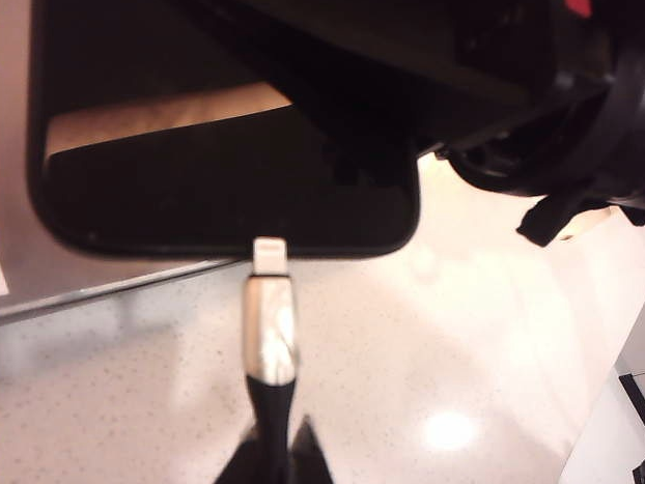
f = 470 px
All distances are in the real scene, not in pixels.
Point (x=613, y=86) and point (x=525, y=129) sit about 2.3 cm from each other.
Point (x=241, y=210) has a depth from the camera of 9.0 cm.
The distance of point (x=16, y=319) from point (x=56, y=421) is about 3.4 cm.
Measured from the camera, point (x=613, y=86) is 10.4 cm away.
